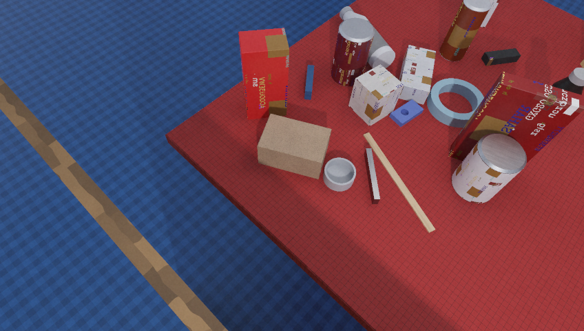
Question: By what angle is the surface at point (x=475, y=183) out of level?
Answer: About 90 deg.

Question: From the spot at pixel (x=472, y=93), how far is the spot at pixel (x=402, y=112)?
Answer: About 14.8 centimeters.

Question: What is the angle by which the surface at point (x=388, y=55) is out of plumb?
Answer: About 0 deg.

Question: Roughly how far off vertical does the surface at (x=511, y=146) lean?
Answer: About 90 deg.

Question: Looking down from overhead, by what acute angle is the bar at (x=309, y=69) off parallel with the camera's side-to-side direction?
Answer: About 85 deg.

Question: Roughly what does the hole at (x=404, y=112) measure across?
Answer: About 1.6 centimeters.

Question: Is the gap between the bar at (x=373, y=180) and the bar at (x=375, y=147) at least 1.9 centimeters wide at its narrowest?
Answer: No.

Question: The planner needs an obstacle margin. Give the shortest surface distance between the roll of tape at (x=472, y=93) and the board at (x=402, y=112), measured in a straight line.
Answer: About 1.6 centimeters.

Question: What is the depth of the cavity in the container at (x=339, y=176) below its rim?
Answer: About 1.7 centimeters.

